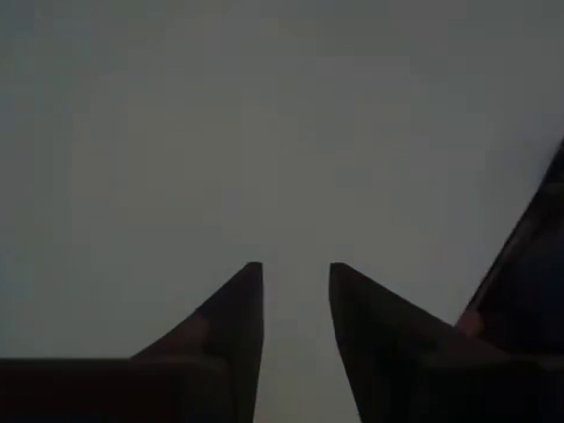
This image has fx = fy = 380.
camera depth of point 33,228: 233 millimeters.
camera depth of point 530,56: 362 millimeters.
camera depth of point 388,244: 310 millimeters.
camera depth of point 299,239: 289 millimeters.
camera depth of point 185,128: 266 millimeters.
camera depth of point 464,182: 333 millimeters.
